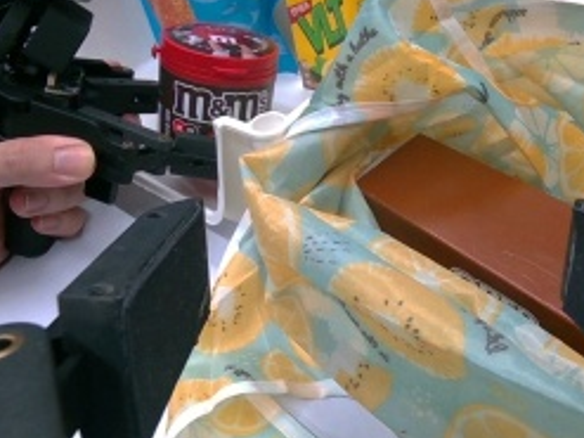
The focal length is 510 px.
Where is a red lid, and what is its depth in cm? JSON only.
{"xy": [213, 53], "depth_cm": 26.8}
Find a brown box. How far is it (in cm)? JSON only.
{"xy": [459, 211], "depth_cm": 21.3}
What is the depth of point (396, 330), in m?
0.15
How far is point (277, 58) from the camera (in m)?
0.29
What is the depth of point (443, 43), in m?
0.22
